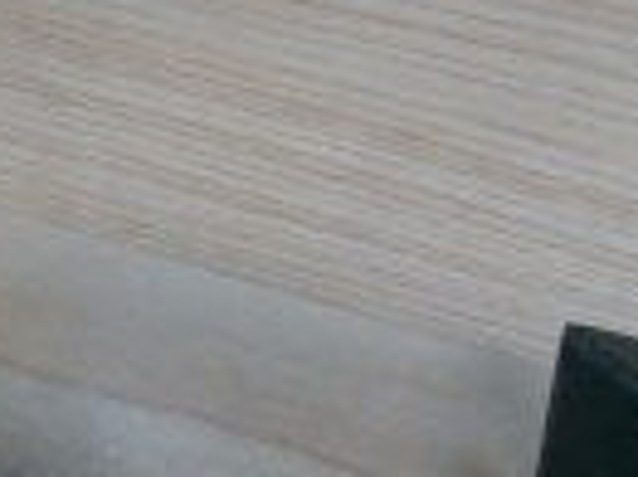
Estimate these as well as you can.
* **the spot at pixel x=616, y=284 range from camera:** 13.1 cm.
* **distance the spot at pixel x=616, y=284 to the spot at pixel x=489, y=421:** 2.5 cm.
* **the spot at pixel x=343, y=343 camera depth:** 12.1 cm.
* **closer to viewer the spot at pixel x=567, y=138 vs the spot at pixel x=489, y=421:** The spot at pixel x=489, y=421.
